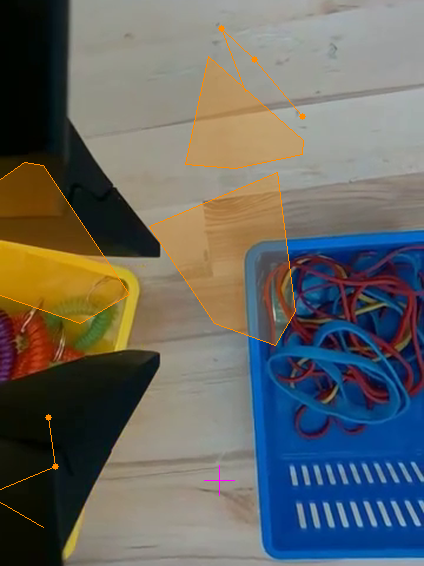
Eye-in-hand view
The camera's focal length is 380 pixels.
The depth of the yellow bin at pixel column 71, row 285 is 22.6 centimeters.
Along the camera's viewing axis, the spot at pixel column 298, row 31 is 19.6 centimeters out.
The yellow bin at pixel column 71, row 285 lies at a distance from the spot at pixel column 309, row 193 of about 14.8 centimeters.
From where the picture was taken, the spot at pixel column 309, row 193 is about 21.1 centimeters away.
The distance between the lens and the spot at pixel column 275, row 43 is 19.7 centimeters.
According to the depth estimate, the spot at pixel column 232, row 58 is 20.0 centimeters from the camera.
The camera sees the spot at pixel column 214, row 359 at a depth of 23.2 centimeters.
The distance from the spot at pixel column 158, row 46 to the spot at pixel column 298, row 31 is 7.5 centimeters.
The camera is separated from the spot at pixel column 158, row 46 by 20.1 centimeters.
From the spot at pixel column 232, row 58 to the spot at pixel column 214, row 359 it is 17.0 centimeters.
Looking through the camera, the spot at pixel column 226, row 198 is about 21.4 centimeters away.
